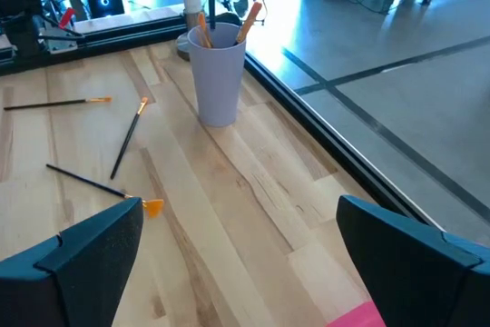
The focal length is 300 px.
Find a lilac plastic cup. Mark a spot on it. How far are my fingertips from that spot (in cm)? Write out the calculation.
Where the fingertips would meet: at (248, 210), depth ≈ 10.9 cm
Lilac plastic cup: at (216, 62), depth ≈ 36.5 cm
Forward = object depth − fingertip depth = 36.5 − 10.9 = 25.6 cm
Right of the fingertips ≈ -1.5 cm
Down from the fingertips ≈ -14.0 cm
Total distance = √(forward² + right² + down²) = √(25.6² + (-1.5)² + (-14.0)²) = 29.2 cm
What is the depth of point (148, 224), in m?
0.338
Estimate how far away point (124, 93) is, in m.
0.513
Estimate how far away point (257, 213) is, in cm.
34.9
